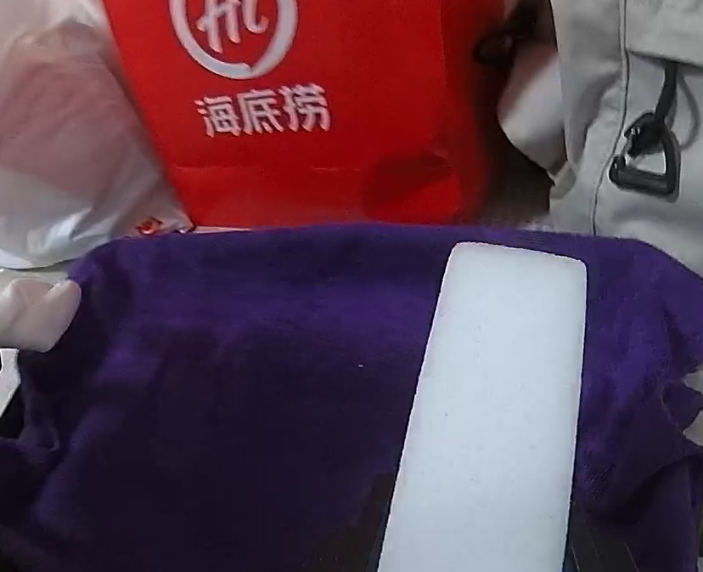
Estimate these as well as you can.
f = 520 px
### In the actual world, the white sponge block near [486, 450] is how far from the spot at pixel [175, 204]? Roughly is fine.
37cm

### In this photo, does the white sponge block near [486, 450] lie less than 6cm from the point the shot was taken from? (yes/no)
no

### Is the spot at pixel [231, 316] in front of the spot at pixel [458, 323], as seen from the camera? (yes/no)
no

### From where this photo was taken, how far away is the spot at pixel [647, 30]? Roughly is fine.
18cm

